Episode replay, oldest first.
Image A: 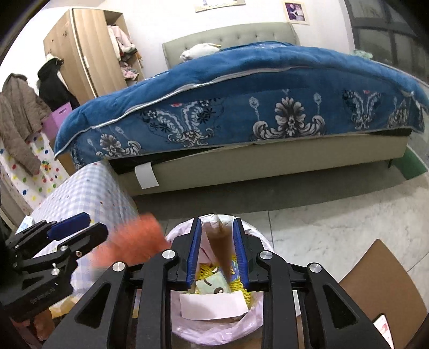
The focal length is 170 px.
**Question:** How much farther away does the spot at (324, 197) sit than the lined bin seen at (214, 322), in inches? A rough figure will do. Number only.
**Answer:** 14

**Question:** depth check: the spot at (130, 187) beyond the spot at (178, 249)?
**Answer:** Yes

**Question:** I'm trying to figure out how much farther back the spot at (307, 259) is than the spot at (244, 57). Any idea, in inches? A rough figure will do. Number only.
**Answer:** 6

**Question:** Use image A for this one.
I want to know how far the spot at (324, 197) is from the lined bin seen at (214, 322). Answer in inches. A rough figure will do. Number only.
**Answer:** 26

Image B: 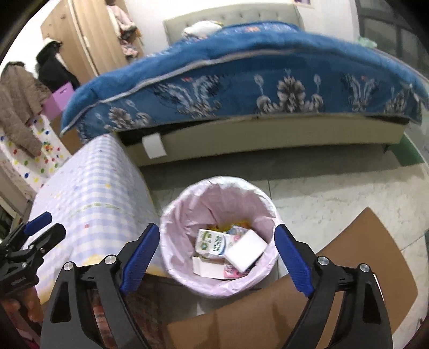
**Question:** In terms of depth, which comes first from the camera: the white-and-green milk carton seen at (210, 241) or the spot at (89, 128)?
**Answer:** white-and-green milk carton seen at (210, 241)

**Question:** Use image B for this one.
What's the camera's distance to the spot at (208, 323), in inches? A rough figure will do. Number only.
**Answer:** 7

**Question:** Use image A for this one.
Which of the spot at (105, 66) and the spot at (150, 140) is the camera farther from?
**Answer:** spot at (105, 66)

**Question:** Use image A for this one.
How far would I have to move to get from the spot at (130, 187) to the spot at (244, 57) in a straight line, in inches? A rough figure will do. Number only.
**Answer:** 26

